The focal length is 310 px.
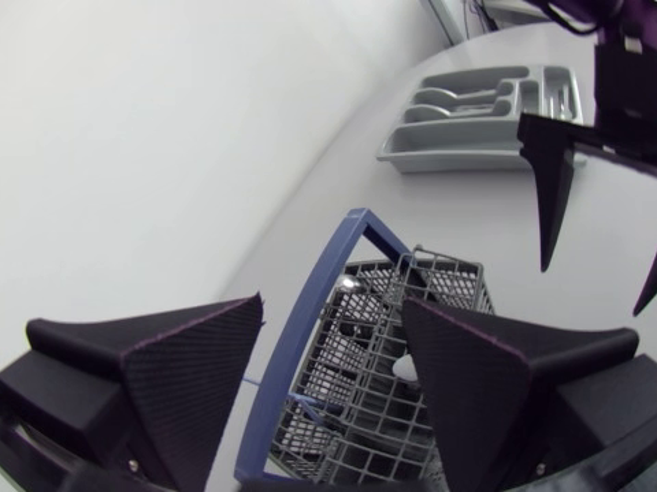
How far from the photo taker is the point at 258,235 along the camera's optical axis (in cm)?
72.7

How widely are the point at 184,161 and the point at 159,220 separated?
0.132 metres

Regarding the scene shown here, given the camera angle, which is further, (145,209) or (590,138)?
(145,209)

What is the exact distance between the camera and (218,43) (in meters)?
0.560

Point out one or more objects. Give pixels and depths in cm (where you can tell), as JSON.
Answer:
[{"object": "organizer", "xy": [487, 116]}, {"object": "basket", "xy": [383, 340], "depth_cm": 24.6}]

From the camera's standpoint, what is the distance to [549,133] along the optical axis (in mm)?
146

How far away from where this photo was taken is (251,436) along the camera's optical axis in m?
0.149

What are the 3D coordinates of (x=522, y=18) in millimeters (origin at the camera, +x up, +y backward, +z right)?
(835, -751, 723)

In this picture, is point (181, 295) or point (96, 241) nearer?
point (96, 241)

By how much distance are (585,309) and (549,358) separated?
317 millimetres

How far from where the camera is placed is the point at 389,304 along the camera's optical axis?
261mm

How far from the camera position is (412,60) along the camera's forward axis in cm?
100.2

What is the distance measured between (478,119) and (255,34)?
21.82 inches

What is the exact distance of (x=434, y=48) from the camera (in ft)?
3.550

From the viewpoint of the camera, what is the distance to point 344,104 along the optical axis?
0.829 m

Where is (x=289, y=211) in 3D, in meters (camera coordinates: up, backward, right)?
(0.080, -0.712, -0.090)

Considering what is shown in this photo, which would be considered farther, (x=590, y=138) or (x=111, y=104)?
(x=111, y=104)

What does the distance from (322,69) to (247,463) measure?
86.9cm
